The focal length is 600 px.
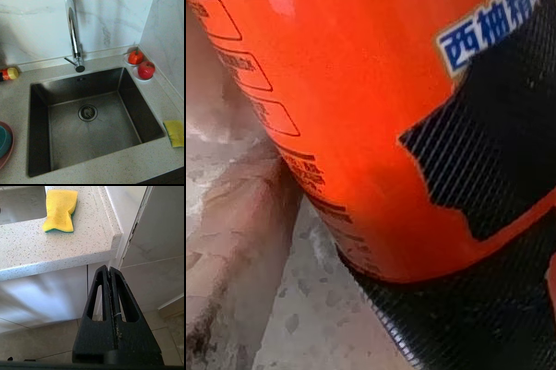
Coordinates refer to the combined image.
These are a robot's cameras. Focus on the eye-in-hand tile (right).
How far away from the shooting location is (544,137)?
0.315 ft

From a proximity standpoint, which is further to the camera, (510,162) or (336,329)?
(336,329)

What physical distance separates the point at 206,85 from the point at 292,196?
2.5 centimetres

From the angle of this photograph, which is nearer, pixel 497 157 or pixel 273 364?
pixel 497 157

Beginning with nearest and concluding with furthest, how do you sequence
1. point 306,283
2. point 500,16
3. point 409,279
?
point 500,16 → point 409,279 → point 306,283

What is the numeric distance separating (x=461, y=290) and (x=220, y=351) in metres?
0.045

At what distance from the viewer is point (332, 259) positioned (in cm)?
14.1

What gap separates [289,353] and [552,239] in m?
0.069

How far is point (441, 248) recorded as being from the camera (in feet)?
0.322

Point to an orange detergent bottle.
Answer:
(436,134)

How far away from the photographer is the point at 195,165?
0.383ft

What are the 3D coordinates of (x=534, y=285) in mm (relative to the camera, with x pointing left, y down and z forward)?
(-29, 18, 104)

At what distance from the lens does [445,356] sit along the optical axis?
0.100m

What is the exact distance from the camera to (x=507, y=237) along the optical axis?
3.90 inches

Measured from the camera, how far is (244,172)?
11.1cm

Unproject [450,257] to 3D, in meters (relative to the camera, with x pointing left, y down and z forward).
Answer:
(-0.014, 0.012, 0.099)

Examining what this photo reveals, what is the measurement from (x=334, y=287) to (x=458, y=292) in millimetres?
48

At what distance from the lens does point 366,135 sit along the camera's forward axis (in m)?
0.081
